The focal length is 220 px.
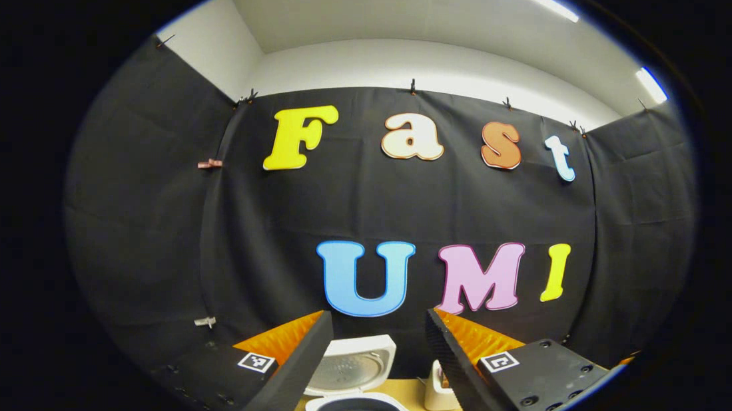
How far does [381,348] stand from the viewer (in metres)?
0.327

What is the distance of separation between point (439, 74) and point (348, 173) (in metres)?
0.780

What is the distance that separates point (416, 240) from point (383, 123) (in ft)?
1.725

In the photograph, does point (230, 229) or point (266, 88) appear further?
point (266, 88)

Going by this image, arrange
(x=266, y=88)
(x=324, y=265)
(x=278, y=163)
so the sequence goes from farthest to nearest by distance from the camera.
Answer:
(x=266, y=88) > (x=278, y=163) > (x=324, y=265)

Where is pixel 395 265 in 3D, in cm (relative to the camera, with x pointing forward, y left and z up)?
(66.3, -9.6, -22.0)

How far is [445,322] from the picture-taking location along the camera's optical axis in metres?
0.111

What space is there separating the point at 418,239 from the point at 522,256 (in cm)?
41.4

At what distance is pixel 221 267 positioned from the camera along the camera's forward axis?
66.9cm

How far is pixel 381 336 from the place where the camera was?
36.3cm

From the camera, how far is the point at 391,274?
0.656 metres

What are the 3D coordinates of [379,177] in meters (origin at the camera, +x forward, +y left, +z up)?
(0.737, -0.046, 0.112)

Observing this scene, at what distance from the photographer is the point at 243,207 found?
0.727 m

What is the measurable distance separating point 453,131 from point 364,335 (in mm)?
944

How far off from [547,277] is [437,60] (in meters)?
1.333

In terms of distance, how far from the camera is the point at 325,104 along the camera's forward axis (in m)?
0.831

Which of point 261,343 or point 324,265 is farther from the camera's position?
point 324,265

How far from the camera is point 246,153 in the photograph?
789 millimetres

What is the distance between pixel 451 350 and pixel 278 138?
3.002 feet

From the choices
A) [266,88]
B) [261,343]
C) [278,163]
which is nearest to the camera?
[261,343]

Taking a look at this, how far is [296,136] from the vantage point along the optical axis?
0.793m

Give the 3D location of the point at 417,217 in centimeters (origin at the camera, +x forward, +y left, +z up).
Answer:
(69.9, -17.2, -4.4)

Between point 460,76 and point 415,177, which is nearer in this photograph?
point 415,177
